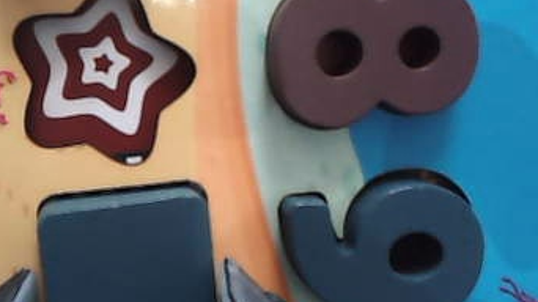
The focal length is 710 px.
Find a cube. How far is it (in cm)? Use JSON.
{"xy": [128, 277], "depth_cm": 12.7}
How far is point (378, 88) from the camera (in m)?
0.131
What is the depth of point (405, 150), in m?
0.141
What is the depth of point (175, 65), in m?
0.139
